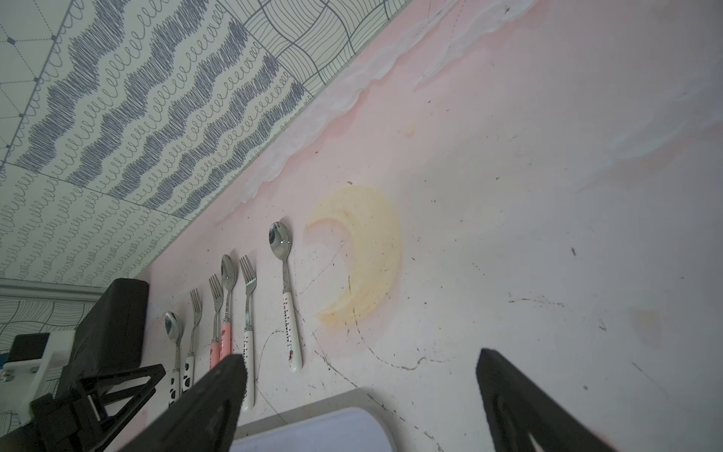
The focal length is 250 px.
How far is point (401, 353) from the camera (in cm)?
21.8
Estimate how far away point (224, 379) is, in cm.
8.3
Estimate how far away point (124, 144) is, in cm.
42.7
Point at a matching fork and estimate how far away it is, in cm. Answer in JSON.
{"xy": [249, 275], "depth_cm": 37.8}
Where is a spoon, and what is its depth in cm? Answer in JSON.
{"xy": [279, 237], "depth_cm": 34.2}
